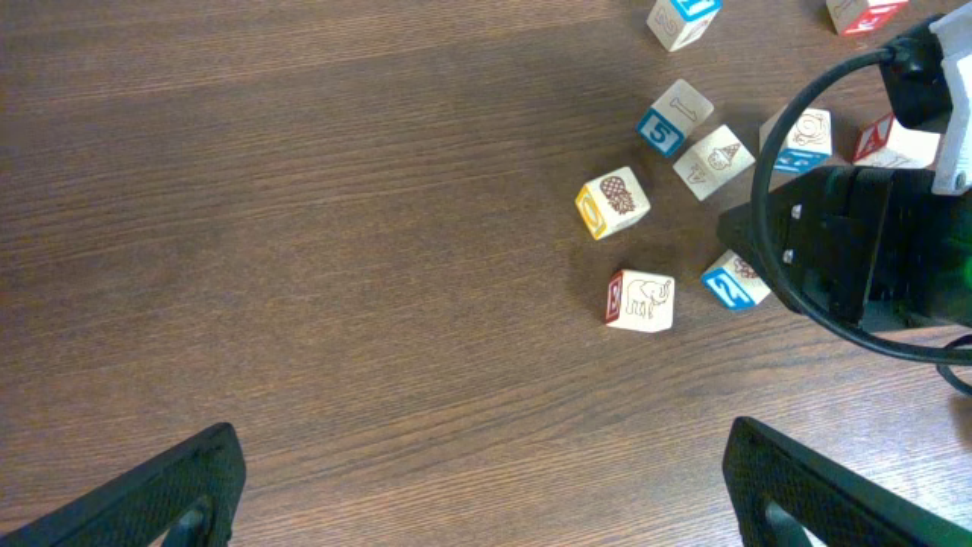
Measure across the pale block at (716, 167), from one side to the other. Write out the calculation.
True size ≈ 3.0 cm
Edges: (698, 142), (727, 181)
Size in the image = √((727 - 698)² + (181 - 142)²) = 49 px
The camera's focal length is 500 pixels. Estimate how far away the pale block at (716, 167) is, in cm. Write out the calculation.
Distance from the camera = focal length × true size / size in the image = 500 × 3.0 / 49 = 30.6 cm
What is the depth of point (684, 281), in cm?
31.6
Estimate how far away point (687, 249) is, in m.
0.320
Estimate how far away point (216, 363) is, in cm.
29.0
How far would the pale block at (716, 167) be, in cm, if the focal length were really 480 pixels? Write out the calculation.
Distance from the camera = focal length × true size / size in the image = 480 × 3.0 / 49 = 29.4 cm
